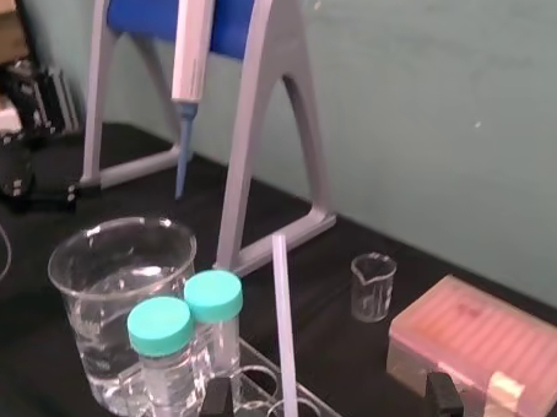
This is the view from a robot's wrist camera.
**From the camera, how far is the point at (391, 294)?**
466mm.

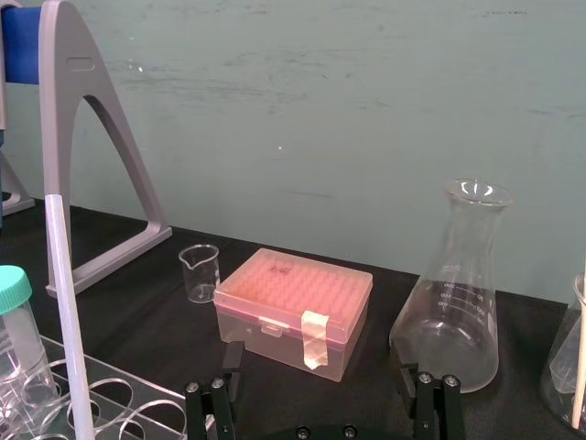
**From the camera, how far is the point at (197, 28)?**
659mm.

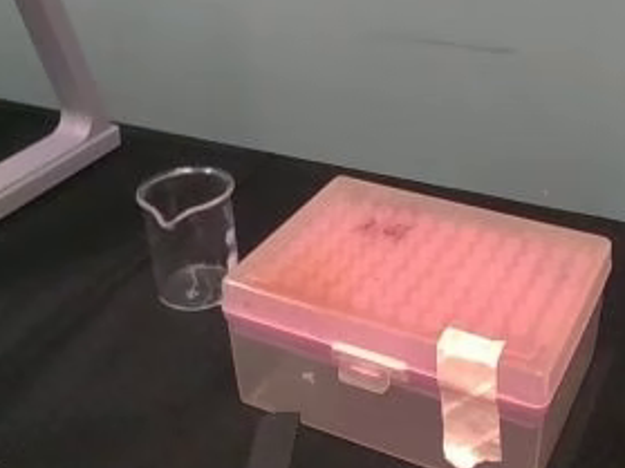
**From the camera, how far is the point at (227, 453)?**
316mm.

